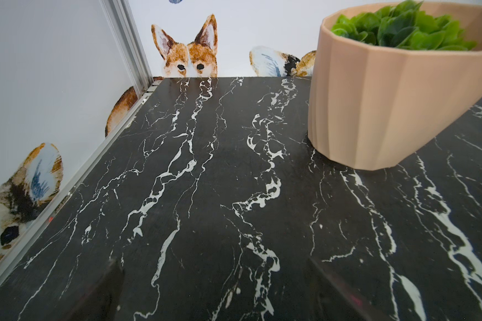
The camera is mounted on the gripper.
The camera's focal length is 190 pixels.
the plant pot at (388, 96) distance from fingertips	16.9 centimetres
